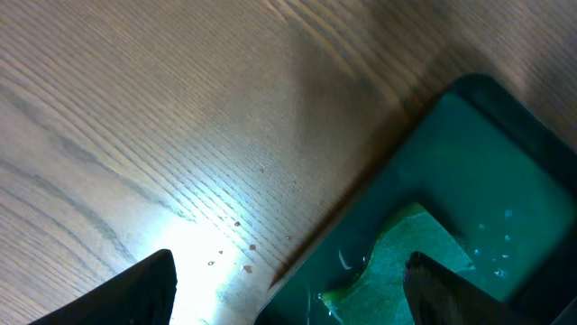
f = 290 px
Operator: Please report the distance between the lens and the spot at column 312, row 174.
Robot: 10.1 inches
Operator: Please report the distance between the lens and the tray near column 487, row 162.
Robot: 10.1 inches
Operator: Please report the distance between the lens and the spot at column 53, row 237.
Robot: 10.0 inches
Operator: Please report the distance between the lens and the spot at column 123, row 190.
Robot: 9.9 inches
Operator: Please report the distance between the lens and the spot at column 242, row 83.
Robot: 9.8 inches
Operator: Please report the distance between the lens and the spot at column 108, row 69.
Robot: 9.6 inches
